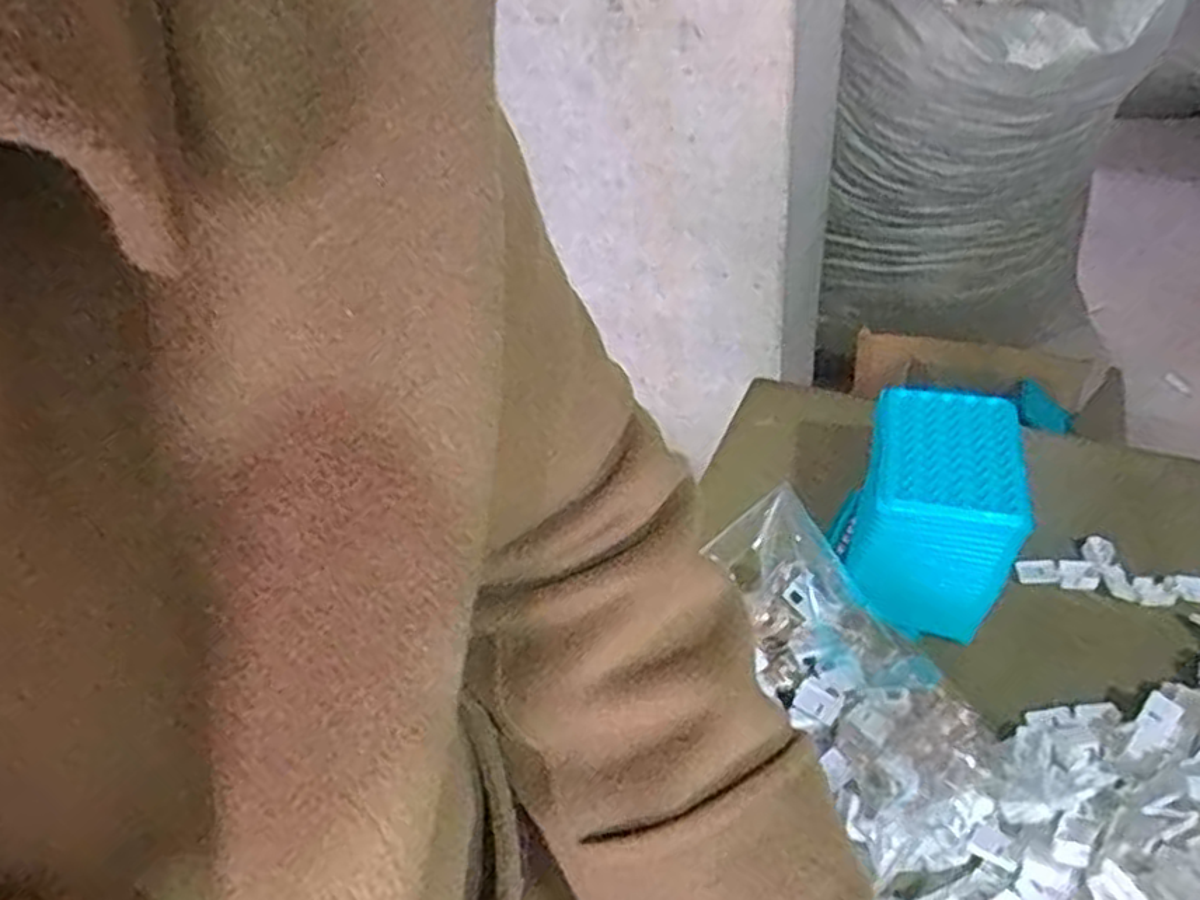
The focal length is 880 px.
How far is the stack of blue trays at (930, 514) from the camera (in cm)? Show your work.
Edge pixels: (940, 390), (942, 639)
True span ≈ 17.5 cm
Apparent span = √((942 − 940)² + (639 − 390)²) = 249 px
Depth = focal length × true span / apparent span = 880 × 17.5 / 249 = 61.8 cm
